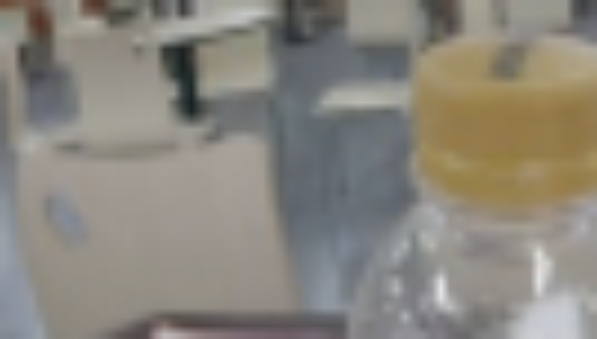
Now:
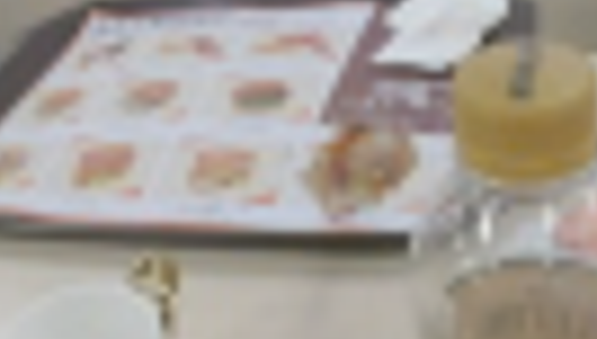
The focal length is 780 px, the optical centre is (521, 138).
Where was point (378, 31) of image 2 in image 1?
out of view
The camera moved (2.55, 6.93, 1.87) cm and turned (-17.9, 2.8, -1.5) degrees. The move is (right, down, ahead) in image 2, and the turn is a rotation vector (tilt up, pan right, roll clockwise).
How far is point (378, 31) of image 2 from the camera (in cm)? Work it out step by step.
In image 1: out of view, so can't triangulate
Estimated depth: about 53.9 cm
